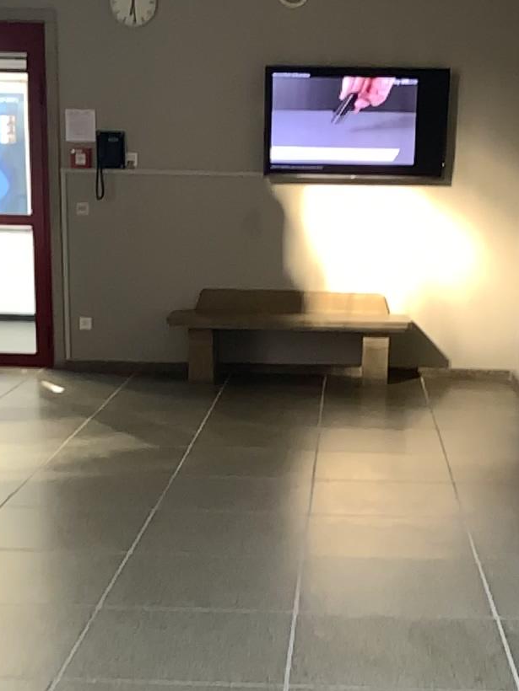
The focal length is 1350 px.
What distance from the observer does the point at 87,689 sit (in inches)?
150

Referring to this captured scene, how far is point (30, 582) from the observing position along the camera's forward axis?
188 inches

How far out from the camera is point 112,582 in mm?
4784

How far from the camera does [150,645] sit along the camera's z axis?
4.18 metres

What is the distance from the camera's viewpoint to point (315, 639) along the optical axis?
426 centimetres
